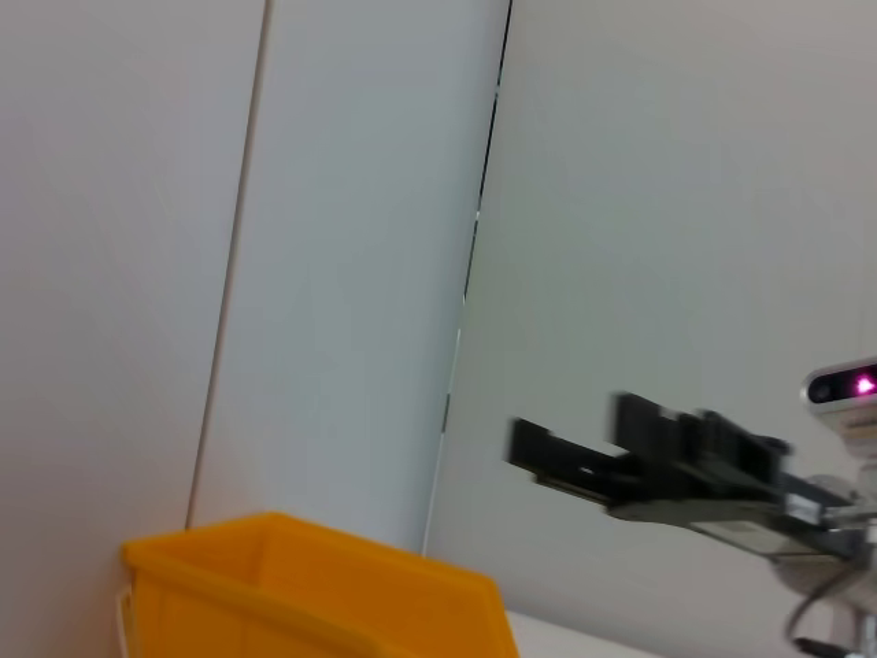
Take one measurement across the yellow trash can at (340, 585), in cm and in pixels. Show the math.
Actual size ~ 21.8 cm
Edge pixels: (133, 585), (493, 585)
Size in pixels = 493 - 133 = 360 px
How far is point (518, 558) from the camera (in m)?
0.880
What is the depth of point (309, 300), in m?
0.627
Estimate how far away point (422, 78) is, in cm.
72.4
